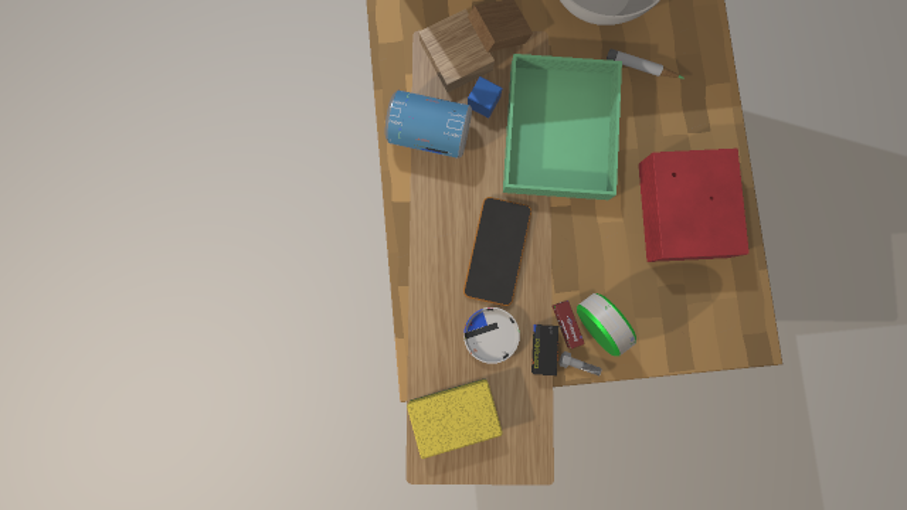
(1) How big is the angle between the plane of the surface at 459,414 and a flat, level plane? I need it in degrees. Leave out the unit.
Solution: 0
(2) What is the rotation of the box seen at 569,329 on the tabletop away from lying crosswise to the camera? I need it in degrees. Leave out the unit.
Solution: 70
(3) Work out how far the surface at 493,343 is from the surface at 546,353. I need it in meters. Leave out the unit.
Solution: 0.074
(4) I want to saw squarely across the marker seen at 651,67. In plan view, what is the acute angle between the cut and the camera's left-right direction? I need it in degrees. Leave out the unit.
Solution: 70
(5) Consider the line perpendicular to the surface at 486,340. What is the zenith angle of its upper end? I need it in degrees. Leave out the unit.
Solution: 0
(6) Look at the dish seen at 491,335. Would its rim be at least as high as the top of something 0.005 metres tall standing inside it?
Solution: Yes.
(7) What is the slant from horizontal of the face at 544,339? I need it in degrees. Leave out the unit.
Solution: 0
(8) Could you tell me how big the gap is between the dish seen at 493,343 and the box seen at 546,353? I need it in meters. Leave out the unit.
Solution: 0.021
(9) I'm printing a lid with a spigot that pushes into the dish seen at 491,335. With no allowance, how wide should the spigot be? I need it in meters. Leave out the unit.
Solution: 0.074
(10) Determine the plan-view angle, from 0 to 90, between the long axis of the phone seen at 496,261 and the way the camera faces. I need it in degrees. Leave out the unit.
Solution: 14
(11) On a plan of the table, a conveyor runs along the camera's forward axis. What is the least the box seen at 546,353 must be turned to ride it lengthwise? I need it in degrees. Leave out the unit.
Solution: 5
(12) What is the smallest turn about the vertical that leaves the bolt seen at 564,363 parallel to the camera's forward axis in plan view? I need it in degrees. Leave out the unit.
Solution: 69
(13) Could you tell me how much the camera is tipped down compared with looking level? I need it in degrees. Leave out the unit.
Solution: 84
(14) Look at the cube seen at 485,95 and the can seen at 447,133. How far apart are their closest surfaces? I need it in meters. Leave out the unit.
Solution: 0.012
